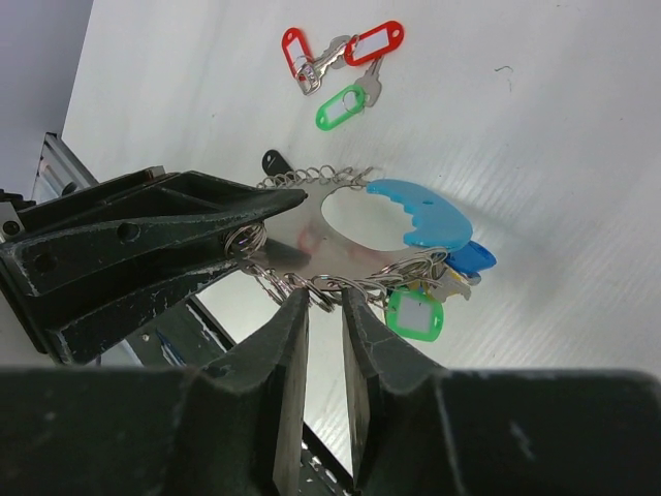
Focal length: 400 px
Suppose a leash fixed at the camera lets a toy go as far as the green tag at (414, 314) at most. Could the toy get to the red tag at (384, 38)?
No.

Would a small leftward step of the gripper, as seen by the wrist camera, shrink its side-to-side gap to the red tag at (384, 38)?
No.

